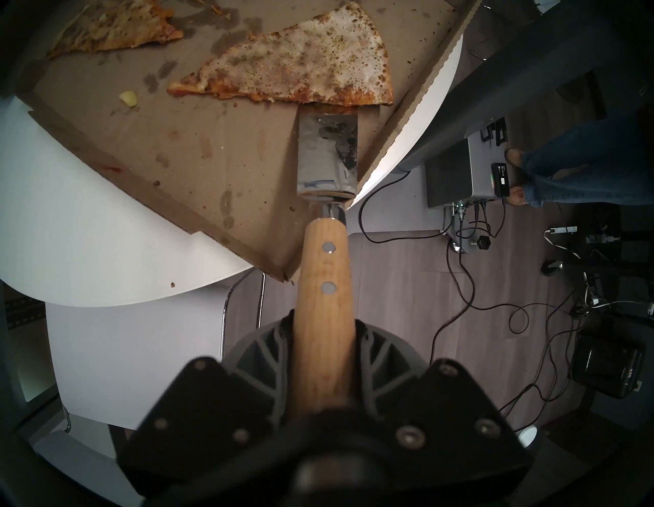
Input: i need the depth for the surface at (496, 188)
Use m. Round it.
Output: 0.72
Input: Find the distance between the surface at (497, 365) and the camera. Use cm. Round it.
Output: 115
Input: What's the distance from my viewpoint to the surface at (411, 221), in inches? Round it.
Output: 38
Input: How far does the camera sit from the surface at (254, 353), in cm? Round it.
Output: 9
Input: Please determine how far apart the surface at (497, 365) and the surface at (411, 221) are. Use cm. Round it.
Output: 91
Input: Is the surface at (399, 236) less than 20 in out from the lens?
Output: No
